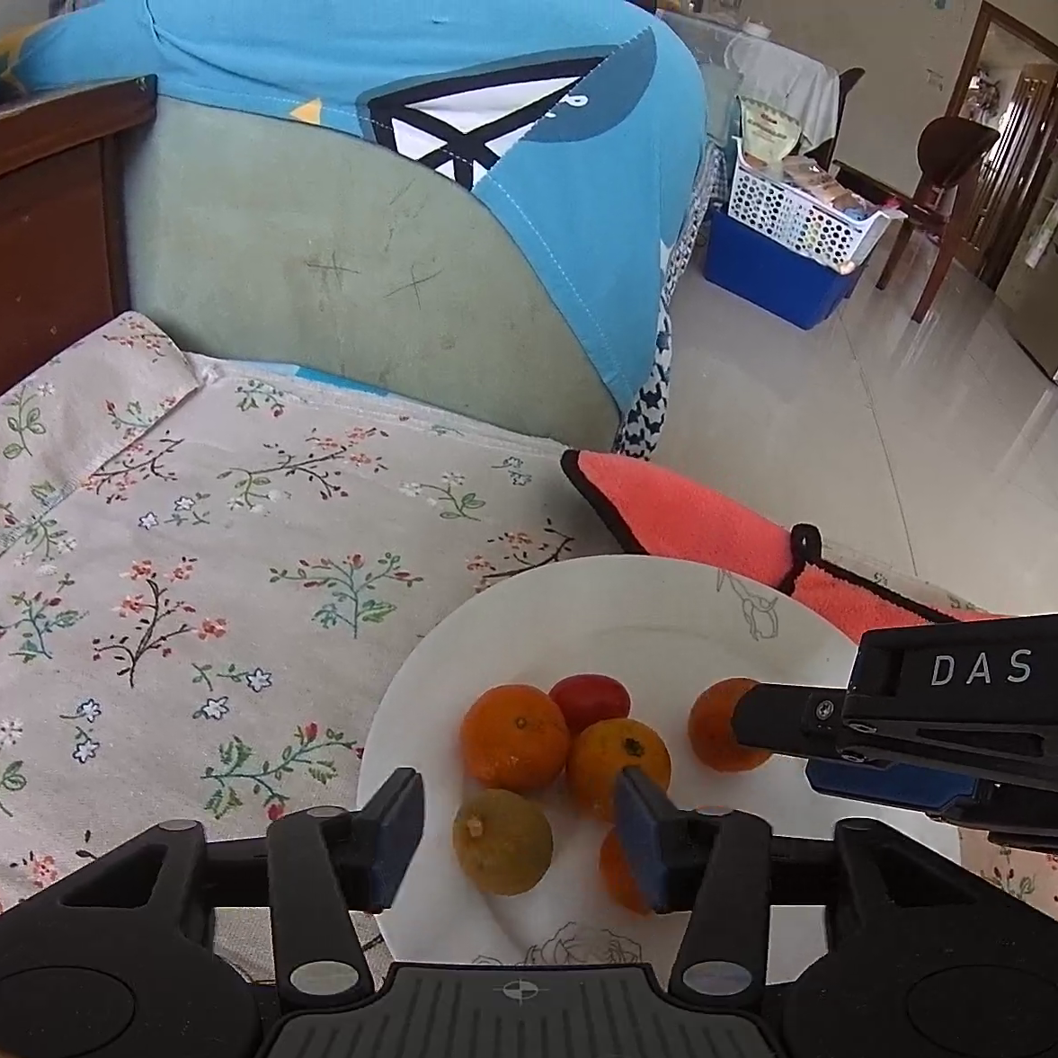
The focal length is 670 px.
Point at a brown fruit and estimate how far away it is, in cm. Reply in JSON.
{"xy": [500, 830], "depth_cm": 17.0}
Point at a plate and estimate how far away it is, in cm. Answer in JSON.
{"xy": [669, 626], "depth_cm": 24.9}
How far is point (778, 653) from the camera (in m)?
0.25
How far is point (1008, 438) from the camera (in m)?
1.42
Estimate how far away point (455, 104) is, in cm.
23.3
